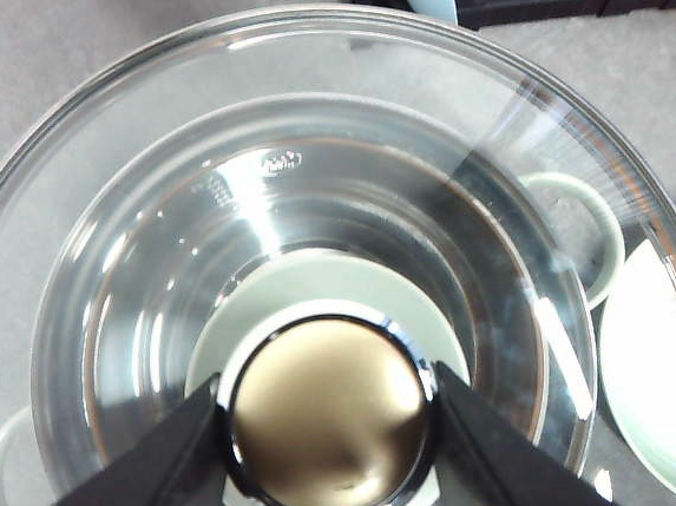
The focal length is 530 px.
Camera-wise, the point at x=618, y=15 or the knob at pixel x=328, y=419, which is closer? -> knob at pixel x=328, y=419
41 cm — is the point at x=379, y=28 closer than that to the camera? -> Yes
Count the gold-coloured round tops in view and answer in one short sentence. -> There is one gold-coloured round top.
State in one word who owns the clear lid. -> Unknown
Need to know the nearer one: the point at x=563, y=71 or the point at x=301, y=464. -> point at x=301, y=464
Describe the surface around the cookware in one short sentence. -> It is a plain grey surface.
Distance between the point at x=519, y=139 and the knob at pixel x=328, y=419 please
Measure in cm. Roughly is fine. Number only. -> 12
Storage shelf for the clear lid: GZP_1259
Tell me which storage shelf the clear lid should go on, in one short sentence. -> The clear lid should go on shelf GZP_1259.
